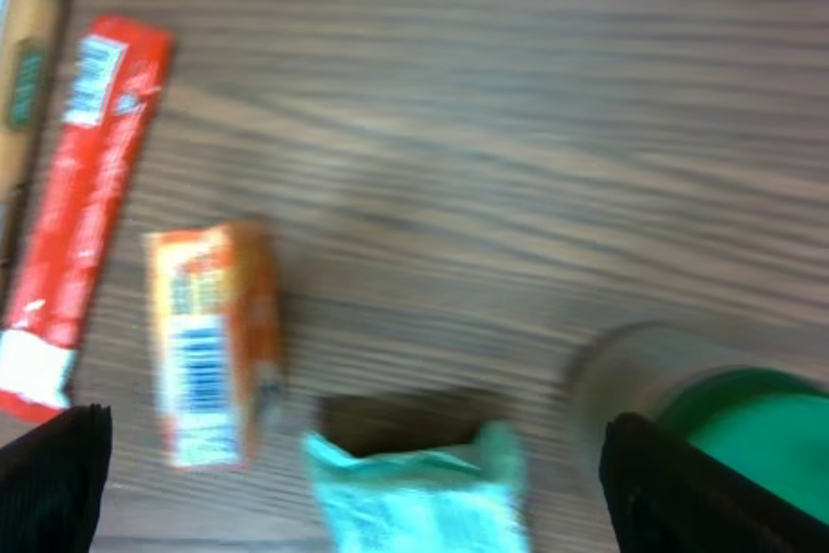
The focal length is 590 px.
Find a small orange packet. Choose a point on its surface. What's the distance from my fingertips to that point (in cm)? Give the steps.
Where the fingertips would meet: pixel (358, 440), depth ≈ 9.5 cm
Small orange packet: pixel (216, 347), depth ≈ 17.5 cm
Forward = object depth − fingertip depth = 17.5 − 9.5 = 8.0 cm
Right of the fingertips ≈ -4.2 cm
Down from the fingertips ≈ 0.2 cm
Straight-line distance = √(forward² + right² + down²) = √(8.0² + (-4.2)² + 0.2²) = 9.0 cm
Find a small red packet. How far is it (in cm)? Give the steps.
Pixel: (124, 48)
Edges: (20, 418), (133, 22)
Span in the image = √((133 − 20)² + (418 − 22)²) = 412 px
Actual span ≈ 15.7 cm
Distance = focal length × actual span / span in the image = 590 × 15.7 / 412 = 22.5 cm
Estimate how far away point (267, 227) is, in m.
0.223
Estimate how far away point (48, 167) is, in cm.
22.6
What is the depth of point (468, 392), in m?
0.221
